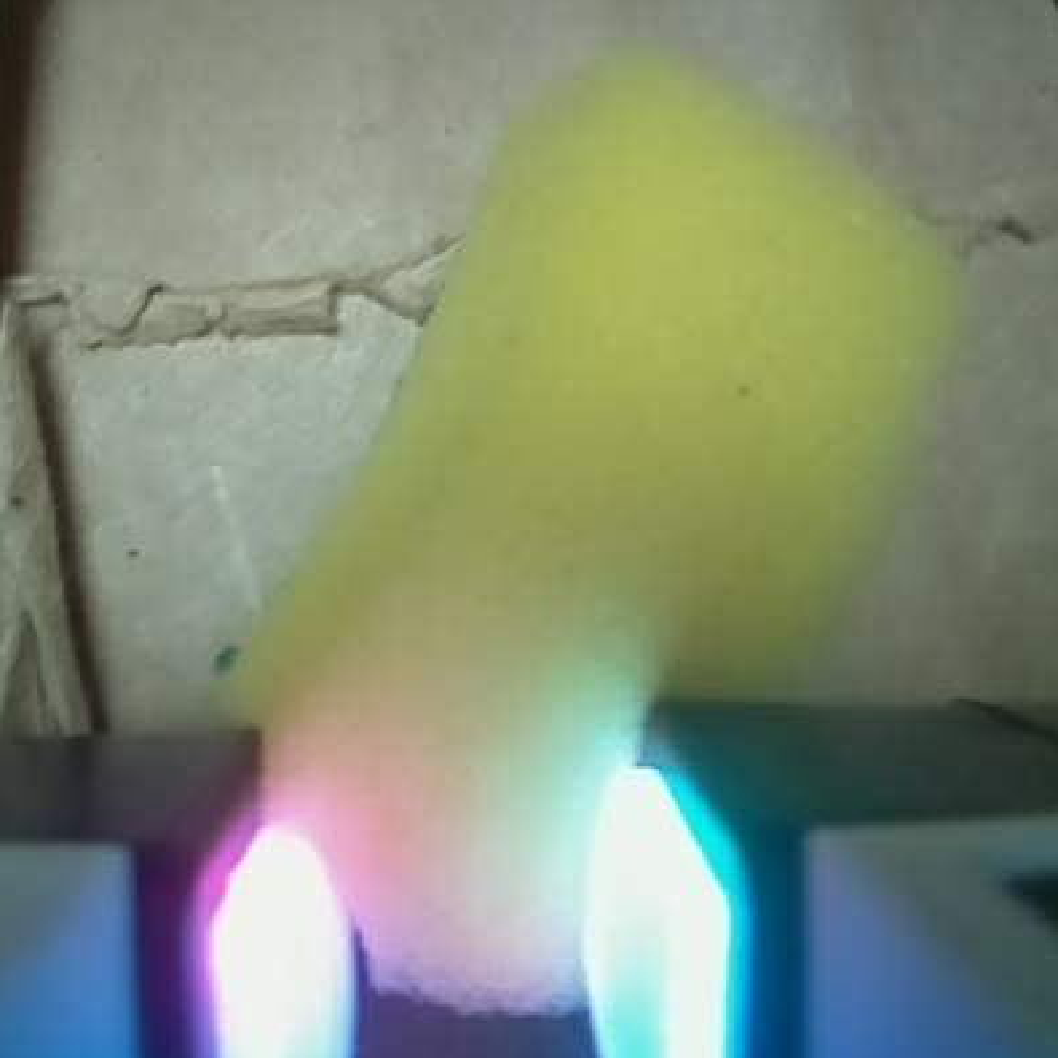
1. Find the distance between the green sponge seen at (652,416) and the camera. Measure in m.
0.076
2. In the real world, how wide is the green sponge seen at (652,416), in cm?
4.1
